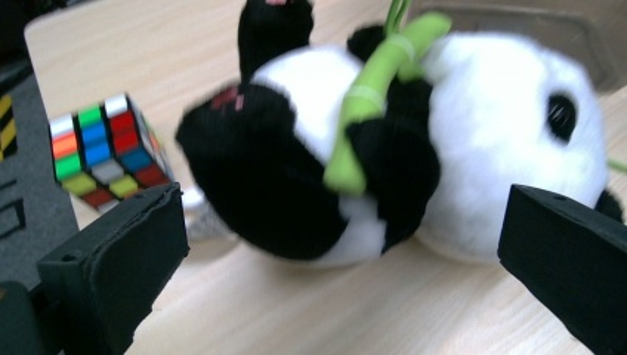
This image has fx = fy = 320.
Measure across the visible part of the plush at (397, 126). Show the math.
Physical span ≈ 10.6 cm
Edge pixels: (397, 31), (397, 243)
Span in pixels = 243 - 31 = 212 px
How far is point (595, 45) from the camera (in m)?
0.323
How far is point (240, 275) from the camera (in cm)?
22.1
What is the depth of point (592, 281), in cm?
6.4
